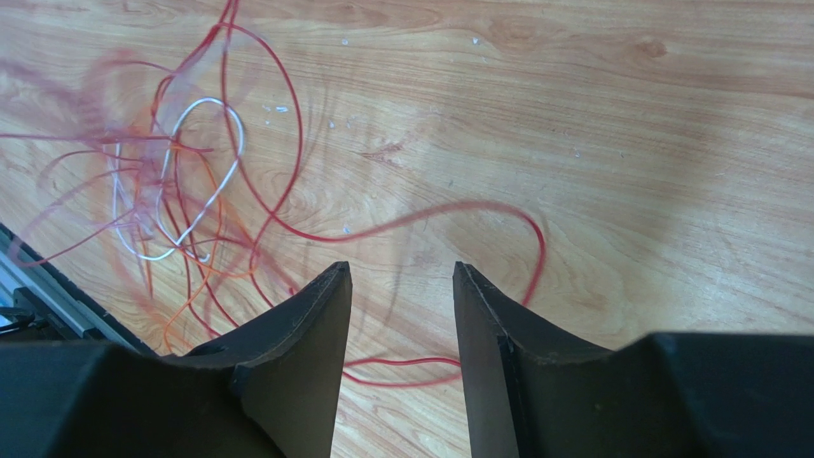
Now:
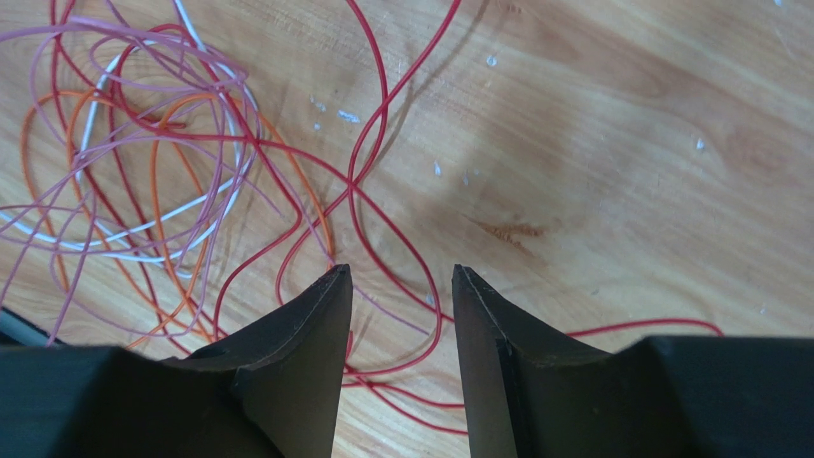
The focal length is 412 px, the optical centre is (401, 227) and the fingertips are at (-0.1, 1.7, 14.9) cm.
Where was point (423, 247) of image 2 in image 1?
[334, 186]
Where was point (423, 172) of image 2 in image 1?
[324, 130]
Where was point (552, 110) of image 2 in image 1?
[383, 57]
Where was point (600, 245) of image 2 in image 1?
[440, 141]
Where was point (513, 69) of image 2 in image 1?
[355, 41]
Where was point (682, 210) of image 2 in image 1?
[483, 91]
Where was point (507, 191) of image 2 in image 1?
[373, 123]
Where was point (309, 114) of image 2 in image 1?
[262, 115]
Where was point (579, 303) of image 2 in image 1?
[437, 194]
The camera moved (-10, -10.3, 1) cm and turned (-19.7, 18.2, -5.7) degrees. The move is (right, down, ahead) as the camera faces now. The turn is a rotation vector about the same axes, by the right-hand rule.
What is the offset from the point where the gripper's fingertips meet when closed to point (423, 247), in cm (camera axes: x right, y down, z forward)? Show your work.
Match in image 1: (334, 186)
Lens distortion: small
Without the rotation = (334, 186) rotated by (19.7, -18.2, 5.7) degrees = (183, 0)
Disparity in y = 0 - 247 = -247 px
Pixels from centre = 0 - 227 = -227 px
Depth = (focal length * move down - pixels from centre * move ahead) / disparity = (412 * (-10.3) - (-227) * 1) / (-247) = (-4243.6 - (-227)) / (-247) = -4016.6 / (-247) = 16.3 cm
Right of the camera = (x - centre x) * depth / focal length = (423 - 401) * 16.3 / 412 = 0.9 cm
Down from the camera = (y - centre y) * depth / focal length = (247 - 227) * 16.3 / 412 = 0.8 cm
Offset = (right, down, depth) - fingertips = (0.9, 0.8, 16.3) - (-0.1, 1.7, 14.9) = (1.0, -0.9, 1.4) cm
If I closed now, would that point be between the fingertips? no
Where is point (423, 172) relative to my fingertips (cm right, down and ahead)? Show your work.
Match in image 1: (324, 130)
Lens distortion: small
Without the rotation = (324, 130) rotated by (19.7, -18.2, 5.7) degrees = (167, -85)
Disparity in y = -85 - 172 = -257 px
Pixels from centre = -85 - 227 = -312 px
Depth = (focal length * move down - pixels from centre * move ahead) / disparity = (412 * (-10.3) - (-312) * 1) / (-257) = (-4243.6 - (-312)) / (-257) = -3931.6 / (-257) = 15.3 cm
Right of the camera = (x - centre x) * depth / focal length = (423 - 401) * 15.3 / 412 = 0.8 cm
Down from the camera = (y - centre y) * depth / focal length = (172 - 227) * 15.3 / 412 = -2.0 cm
Offset = (right, down, depth) - fingertips = (0.8, -2.0, 15.3) - (-0.1, 1.7, 14.9) = (0.9, -3.7, 0.4) cm
If I closed now, would that point be between the fingertips? no
